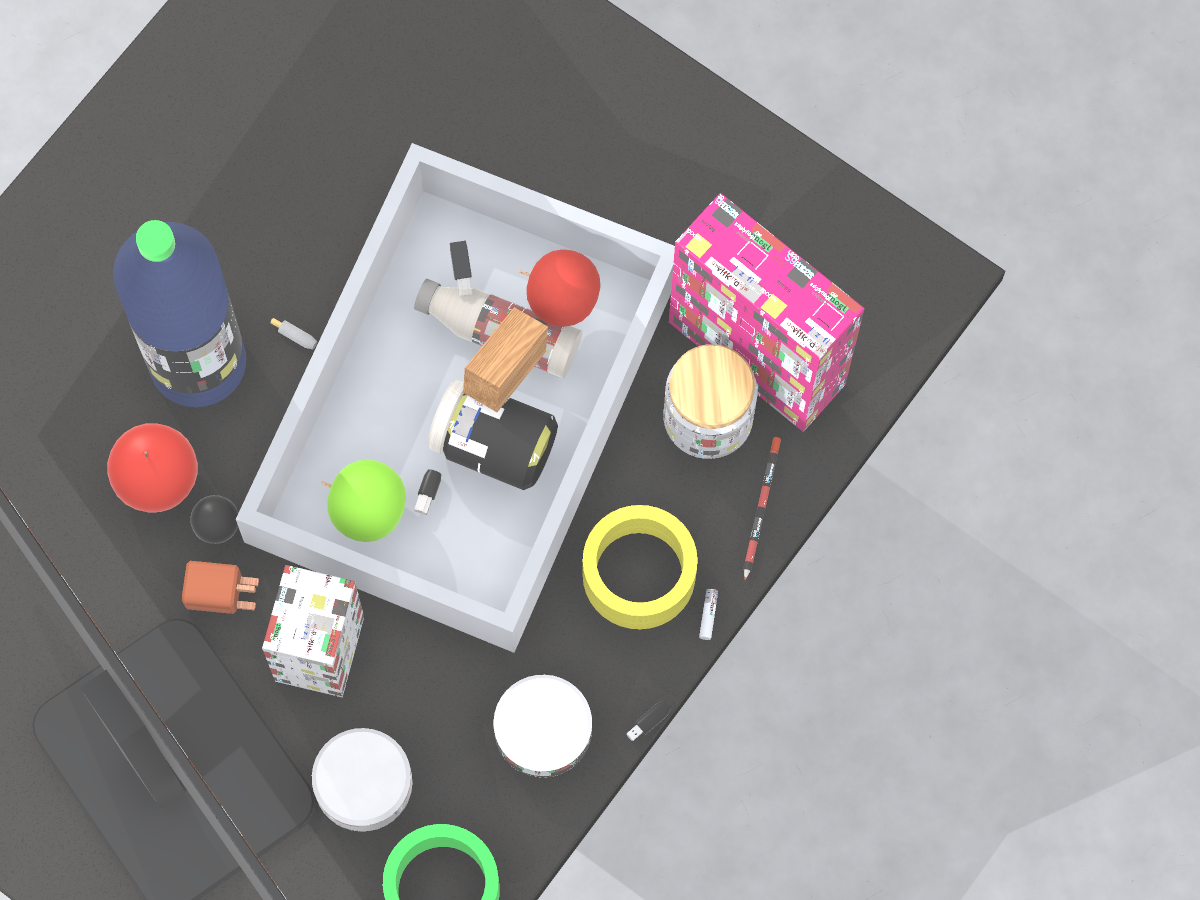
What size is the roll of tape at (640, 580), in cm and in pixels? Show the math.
Physical size ≈ 10.7 cm
Opposite edges: (640, 505), (640, 628)
Apparent size = 628 − 505 = 123 px
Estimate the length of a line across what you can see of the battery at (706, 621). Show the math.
Physical size ≈ 4.5 cm
Opposite edges: (704, 639), (712, 589)
Apparent size = √((712 − 704)² + (639 − 589)²) = 51 px
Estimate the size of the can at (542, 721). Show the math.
Physical size ≈ 8.7 cm
Opposite edges: (542, 675), (542, 776)
Apparent size = 776 − 675 = 101 px
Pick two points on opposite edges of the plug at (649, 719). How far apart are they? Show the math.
Physical size ≈ 4.4 cm
Opposite edges: (629, 738), (667, 704)
Apparent size = √((667 − 629)² + (738 − 704)²) = 51 px
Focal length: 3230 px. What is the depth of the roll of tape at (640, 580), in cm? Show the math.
Depth = focal length × physical size / apparent size = 3230 × 10.7 / 123 = 281.0 cm
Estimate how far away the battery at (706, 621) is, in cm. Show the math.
Depth = focal length × physical size / apparent size = 3230 × 4.5 / 51 = 285.0 cm
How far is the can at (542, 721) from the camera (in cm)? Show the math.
Depth = focal length × physical size / apparent size = 3230 × 8.7 / 101 = 278.2 cm
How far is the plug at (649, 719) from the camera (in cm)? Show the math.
Depth = focal length × physical size / apparent size = 3230 × 4.4 / 51 = 278.7 cm
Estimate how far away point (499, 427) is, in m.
2.818
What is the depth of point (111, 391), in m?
2.904
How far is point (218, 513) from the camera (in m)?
2.827
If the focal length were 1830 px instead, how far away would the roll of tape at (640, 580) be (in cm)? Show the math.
Depth = focal length × physical size / apparent size = 1830 × 10.7 / 123 = 159.2 cm
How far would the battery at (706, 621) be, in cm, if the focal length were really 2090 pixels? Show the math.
Depth = focal length × physical size / apparent size = 2090 × 4.5 / 51 = 184.4 cm
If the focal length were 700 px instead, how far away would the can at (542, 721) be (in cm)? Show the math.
Depth = focal length × physical size / apparent size = 700 × 8.7 / 101 = 60.3 cm
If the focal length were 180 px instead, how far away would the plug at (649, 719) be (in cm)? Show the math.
Depth = focal length × physical size / apparent size = 180 × 4.4 / 51 = 15.5 cm
